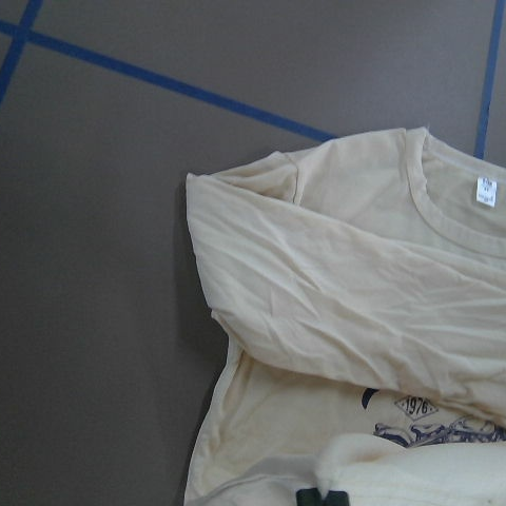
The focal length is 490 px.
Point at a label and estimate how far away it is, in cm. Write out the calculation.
Pixel: (485, 194)
Edges: (486, 178), (486, 205)
Size in the image = 205 − 178 = 27 px
Physical size ≈ 2.6 cm
Depth = focal length × physical size ÷ size in the image = 490 × 2.6 ÷ 27 = 47.2 cm
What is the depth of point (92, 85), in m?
0.386
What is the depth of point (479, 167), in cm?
44.5
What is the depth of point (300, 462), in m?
0.213
